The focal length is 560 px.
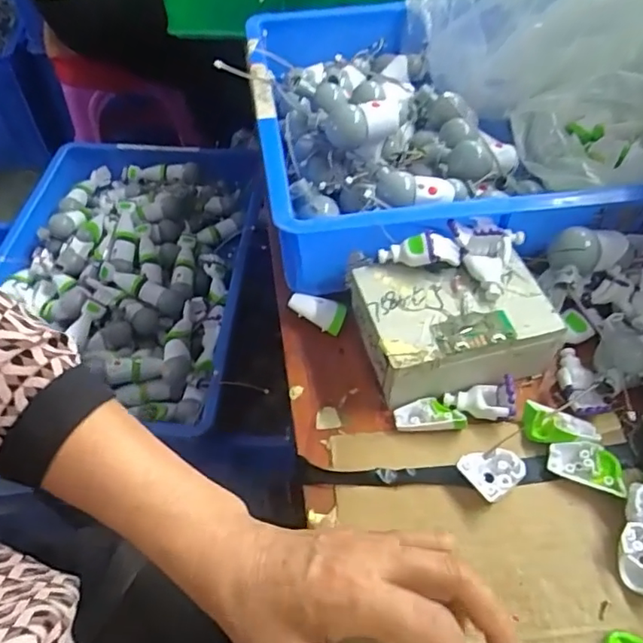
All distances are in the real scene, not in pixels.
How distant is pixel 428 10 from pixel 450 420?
0.492m

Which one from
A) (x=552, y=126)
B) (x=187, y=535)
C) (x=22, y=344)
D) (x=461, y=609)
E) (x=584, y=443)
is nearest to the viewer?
(x=461, y=609)

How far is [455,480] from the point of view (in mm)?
350

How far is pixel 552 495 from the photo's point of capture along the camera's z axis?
341 millimetres

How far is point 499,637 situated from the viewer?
242 millimetres

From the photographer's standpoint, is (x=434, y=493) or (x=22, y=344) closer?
(x=22, y=344)

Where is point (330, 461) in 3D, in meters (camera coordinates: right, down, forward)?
(0.006, 0.092, 0.365)

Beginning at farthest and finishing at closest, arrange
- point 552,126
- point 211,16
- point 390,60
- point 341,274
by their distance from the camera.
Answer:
1. point 211,16
2. point 390,60
3. point 552,126
4. point 341,274

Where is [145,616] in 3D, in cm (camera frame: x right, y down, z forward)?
(-18.8, 31.5, 59.6)

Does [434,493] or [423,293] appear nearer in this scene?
[434,493]

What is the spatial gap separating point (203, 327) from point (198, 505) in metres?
0.495

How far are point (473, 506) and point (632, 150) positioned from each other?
0.336 m

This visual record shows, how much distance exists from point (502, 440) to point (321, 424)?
119 millimetres

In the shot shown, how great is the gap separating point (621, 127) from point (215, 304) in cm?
53.1

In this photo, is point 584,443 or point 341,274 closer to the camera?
point 584,443

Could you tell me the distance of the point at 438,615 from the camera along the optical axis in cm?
23.1

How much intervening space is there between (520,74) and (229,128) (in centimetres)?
91.7

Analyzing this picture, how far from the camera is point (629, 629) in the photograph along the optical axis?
29.6 cm

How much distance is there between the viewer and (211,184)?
982 mm

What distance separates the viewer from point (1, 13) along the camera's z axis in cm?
173.5

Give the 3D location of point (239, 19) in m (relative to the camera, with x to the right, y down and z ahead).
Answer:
(-0.106, -0.390, 0.722)

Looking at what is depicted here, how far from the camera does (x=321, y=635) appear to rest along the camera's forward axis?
243 millimetres

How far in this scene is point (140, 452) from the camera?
0.981 ft
